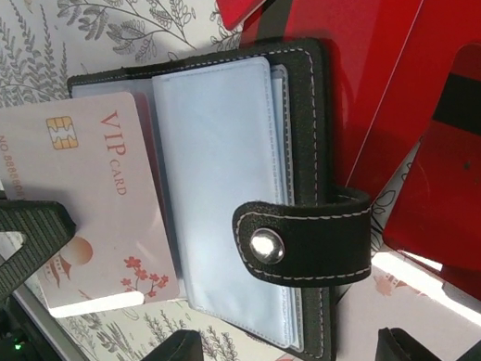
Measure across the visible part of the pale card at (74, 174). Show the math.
True span ~ 8.4 cm
Edges: (60, 101), (100, 310)
Span in the image = sqrt((100 - 60)**2 + (310 - 101)**2) = 213 px
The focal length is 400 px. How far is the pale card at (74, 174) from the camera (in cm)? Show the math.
Distance = focal length * true span / span in the image = 400 * 8.4 / 213 = 15.8 cm
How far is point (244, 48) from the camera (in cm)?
12.1
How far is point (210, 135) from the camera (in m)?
0.14
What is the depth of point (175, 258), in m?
0.17
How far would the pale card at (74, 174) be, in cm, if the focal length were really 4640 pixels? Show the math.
Distance = focal length * true span / span in the image = 4640 * 8.4 / 213 = 183.0 cm
